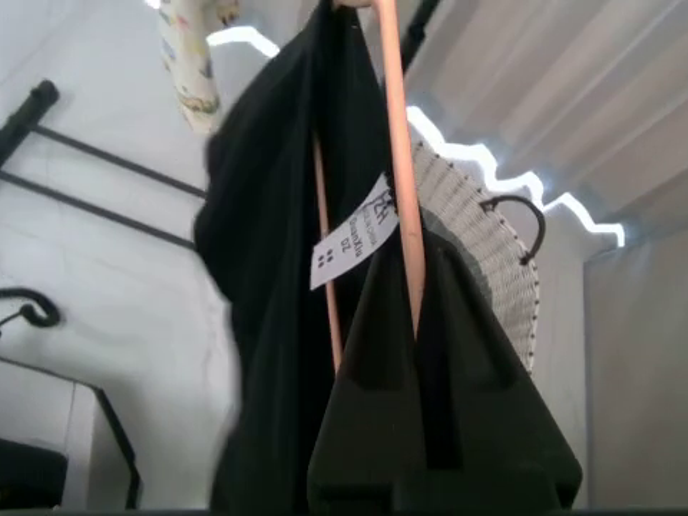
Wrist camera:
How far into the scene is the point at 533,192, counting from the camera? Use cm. 156cm
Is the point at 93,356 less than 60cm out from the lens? No
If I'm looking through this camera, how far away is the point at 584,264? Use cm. 152cm
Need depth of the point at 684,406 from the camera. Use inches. 43in
